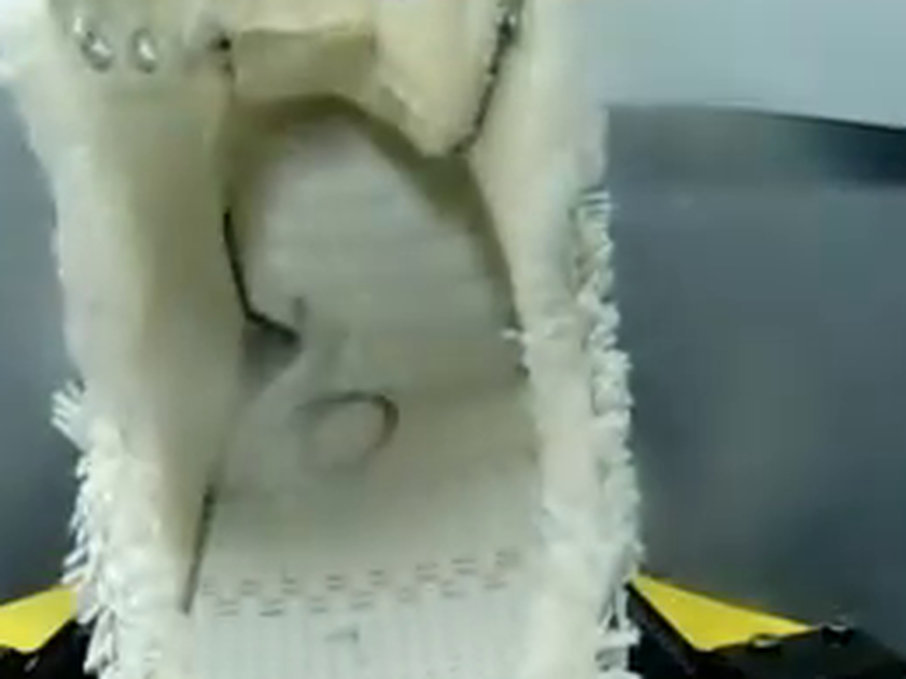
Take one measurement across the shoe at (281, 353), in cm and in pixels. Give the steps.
True span ≈ 6.9 cm
Opposite edges: (80, 379), (611, 311)
Span in pixels = √((611 − 80)² + (379 − 311)²) = 535 px
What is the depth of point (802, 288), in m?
0.21
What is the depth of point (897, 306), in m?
0.20
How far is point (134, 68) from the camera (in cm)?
13.0
